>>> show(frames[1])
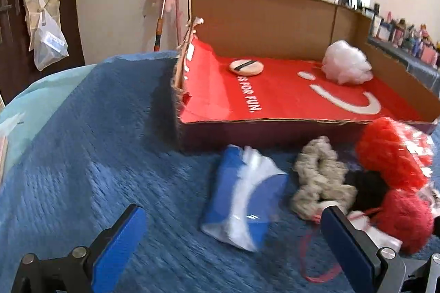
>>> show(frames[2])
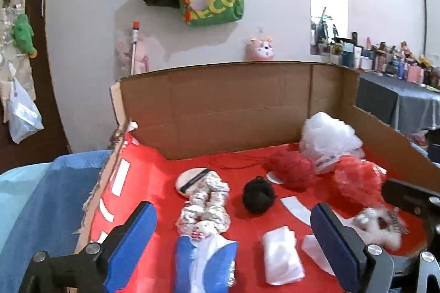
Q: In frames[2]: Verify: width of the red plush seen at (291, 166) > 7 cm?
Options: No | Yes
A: No
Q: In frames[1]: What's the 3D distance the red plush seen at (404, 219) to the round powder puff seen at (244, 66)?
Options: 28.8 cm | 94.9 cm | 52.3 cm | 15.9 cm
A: 28.8 cm
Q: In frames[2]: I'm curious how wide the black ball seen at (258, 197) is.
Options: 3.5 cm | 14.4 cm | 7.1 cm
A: 3.5 cm
